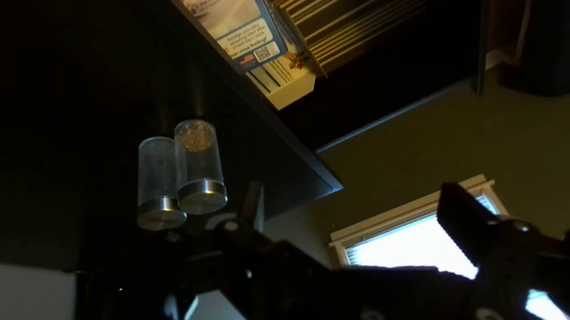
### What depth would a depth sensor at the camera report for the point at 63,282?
~56.1 centimetres

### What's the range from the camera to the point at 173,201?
~31.1 centimetres

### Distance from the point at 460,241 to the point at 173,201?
~25.1 centimetres

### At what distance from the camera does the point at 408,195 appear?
~184.6 centimetres

